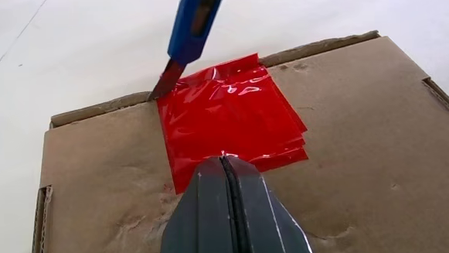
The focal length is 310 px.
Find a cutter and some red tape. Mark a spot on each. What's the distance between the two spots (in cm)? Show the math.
Cutter: pixel (198, 8), depth ≈ 11.1 cm
Red tape: pixel (228, 119), depth ≈ 11.8 cm
Difference in the image plane ≈ 4.2 cm
Depth difference = 11.8 - 11.1 = 0.7 cm
Total distance = sqrt(difference in the image plane^2 + depth difference^2) = sqrt(4.2^2 + 0.7^2) = 4.3 cm
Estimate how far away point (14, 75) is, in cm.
25.9
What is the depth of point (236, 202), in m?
0.068
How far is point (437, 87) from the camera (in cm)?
11.2
